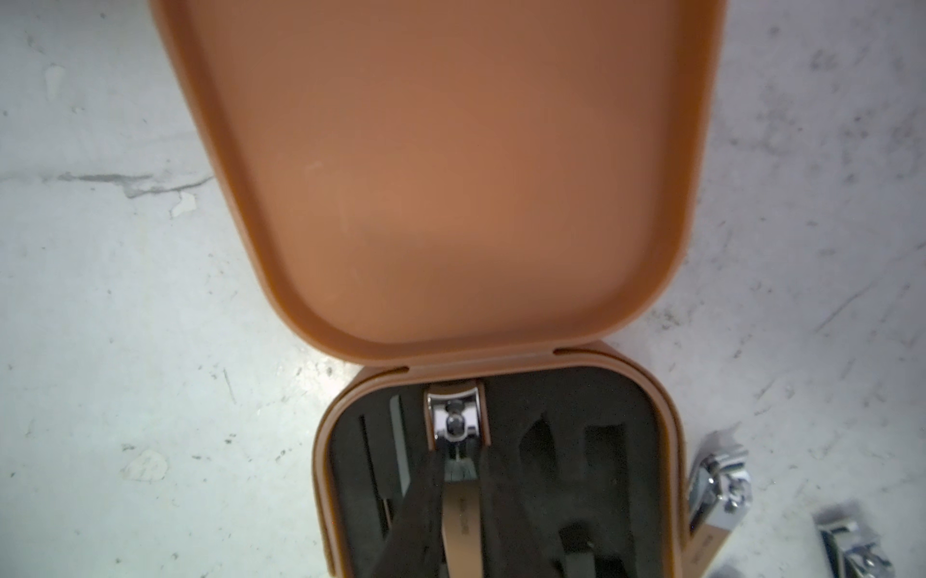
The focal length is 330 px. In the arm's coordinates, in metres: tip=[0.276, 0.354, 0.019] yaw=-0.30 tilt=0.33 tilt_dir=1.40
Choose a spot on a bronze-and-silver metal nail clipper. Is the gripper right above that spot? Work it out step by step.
Bronze-and-silver metal nail clipper: at (456, 425)
Where the gripper would land: (459, 468)
Error right in the picture ≈ 0.000 m
Error up in the picture ≈ 0.018 m
Picture right, in the arm's axes = (cos(yaw), sin(yaw)) = (cos(-0.30), sin(-0.30)) = (0.955, -0.296)
Picture up, in the arm's axes = (-sin(yaw), cos(yaw)) = (0.296, 0.955)
Move = error right · picture right + error up · picture up = 0.000 · (0.955, -0.296) + 0.018 · (0.296, 0.955) = (0.005, 0.017) m
New position = tip + move = (0.276, 0.354) + (0.005, 0.017) = (0.281, 0.371) m
Distance to move = √(0.005² + 0.017²) = 0.018 m
Lined up (within 0.02 m)? 0.018 < 0.02, so yes
